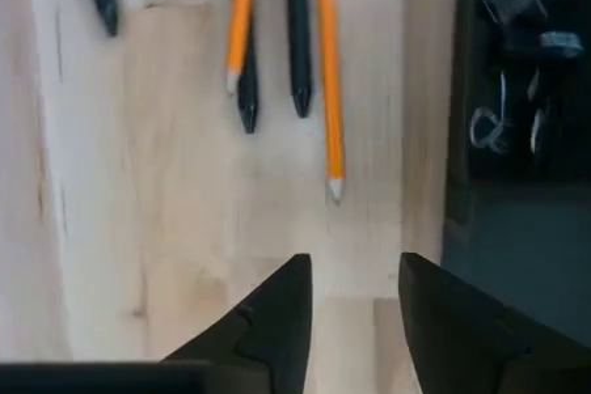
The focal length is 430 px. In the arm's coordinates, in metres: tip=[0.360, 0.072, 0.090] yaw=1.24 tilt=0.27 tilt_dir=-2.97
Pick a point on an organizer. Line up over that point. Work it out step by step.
Organizer: at (561, 166)
Going straight down, the gripper lands at: (371, 217)
Error right in the picture ≈ 0.085 m
Error up in the picture ≈ 0.025 m
Picture right, in the arm's axes = (cos(yaw), sin(yaw)) = (cos(1.24), sin(1.24)) = (0.325, 0.946)
Picture up, in the arm's axes = (-sin(yaw), cos(yaw)) = (-0.946, 0.325)
Move = error right × picture right + error up × picture up = 0.085 × (0.325, 0.946) + 0.025 × (-0.946, 0.325) = (0.004, 0.089) m
Goal = tip + move = (0.360, 0.072) + (0.004, 0.089) = (0.364, 0.161) m
Distance to move = √(0.004² + 0.089²) = 0.089 m
Lined up before the move (within 0.02 m)? 0.089 ≥ 0.02, so no
